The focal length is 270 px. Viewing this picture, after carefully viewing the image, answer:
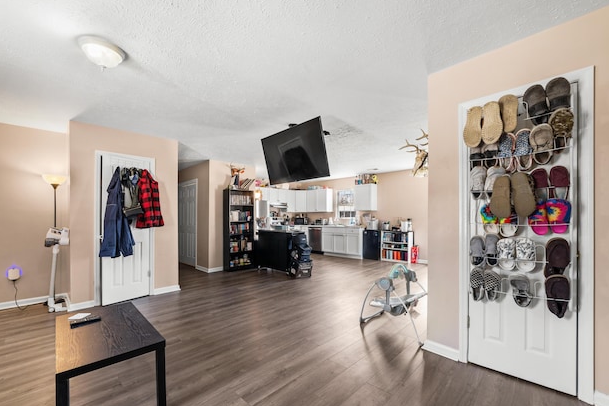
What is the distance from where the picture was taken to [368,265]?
21.6 ft

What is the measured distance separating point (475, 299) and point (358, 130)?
2667 mm

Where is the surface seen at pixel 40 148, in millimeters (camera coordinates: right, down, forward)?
(-3799, -783, 4019)

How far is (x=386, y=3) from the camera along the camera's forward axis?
1.64 meters

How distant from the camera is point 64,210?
13.0ft

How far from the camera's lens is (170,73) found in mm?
2465

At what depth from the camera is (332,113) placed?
3338mm

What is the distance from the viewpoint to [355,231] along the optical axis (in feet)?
24.8

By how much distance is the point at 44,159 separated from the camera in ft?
13.3

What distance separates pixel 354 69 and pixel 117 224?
3.63 meters

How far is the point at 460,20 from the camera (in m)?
1.77

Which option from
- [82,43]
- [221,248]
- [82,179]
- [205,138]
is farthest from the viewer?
[221,248]

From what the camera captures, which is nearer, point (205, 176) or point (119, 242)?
point (119, 242)

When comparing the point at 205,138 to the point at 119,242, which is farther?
the point at 205,138

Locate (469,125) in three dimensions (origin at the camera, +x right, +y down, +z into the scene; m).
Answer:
(1.32, -0.62, 2.16)

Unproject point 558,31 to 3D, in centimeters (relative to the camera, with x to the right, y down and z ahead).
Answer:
(175, -118, 185)

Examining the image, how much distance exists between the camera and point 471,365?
215 centimetres

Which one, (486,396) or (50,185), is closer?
(486,396)

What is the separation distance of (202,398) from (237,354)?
58 cm

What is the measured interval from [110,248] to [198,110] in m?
2.20

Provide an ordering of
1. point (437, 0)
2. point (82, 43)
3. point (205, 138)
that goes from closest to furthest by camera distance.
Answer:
point (437, 0) < point (82, 43) < point (205, 138)

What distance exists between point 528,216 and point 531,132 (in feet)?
1.94

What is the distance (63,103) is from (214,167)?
2.99m
